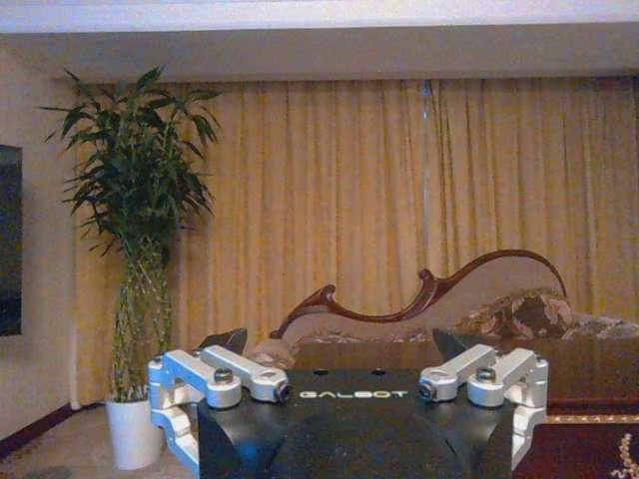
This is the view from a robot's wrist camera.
Prompt: Could you estimate how far the spot at (372, 256) is from the camera? Report lengths in cm.
Response: I'd say 276 cm.

Prompt: Could you estimate how far the spot at (120, 248) is from the camera? Report lengths in cm.
Response: I'd say 250 cm.

Prompt: Could you estimate how far the spot at (497, 325) is from the camera? Report lengths in cm.
Response: I'd say 194 cm.

Prompt: Could you estimate how far the spot at (347, 152) is from the camera? Report lengths in cm.
Response: I'd say 278 cm.

Prompt: Could you estimate how far the spot at (213, 246) is from the camera? Report lengths in cm.
Response: I'd say 276 cm.

Prompt: Could you estimate how far the spot at (366, 34) is from the camera? Report lengths in cm.
Response: I'd say 211 cm.

Prompt: Is the spot at (253, 82) nearer than 200 cm to the camera or not?
Response: nope

Prompt: The spot at (366, 34) and the spot at (497, 325): distance? Report lengths in cm.
Response: Just about 167 cm.

